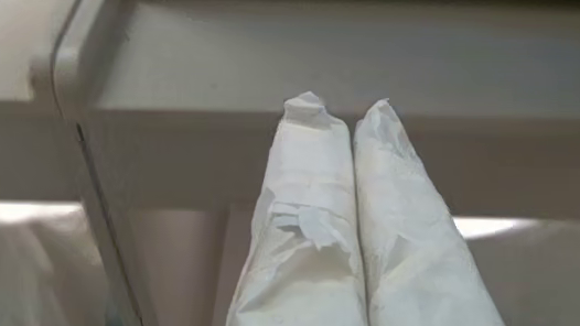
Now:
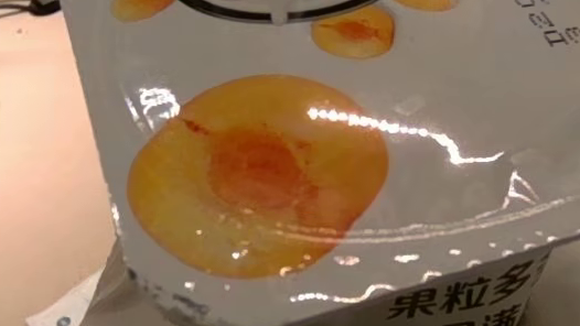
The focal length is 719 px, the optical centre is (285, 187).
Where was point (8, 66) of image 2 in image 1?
out of view
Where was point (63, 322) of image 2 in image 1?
out of view
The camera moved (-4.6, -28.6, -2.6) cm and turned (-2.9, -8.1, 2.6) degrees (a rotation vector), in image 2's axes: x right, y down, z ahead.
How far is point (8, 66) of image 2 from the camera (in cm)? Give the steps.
Match in image 1: out of view, so can't triangulate
Depth by eye ≈ 85.9 cm
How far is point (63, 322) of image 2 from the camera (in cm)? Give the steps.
Match in image 1: out of view, so can't triangulate
Depth by eye ≈ 58.7 cm
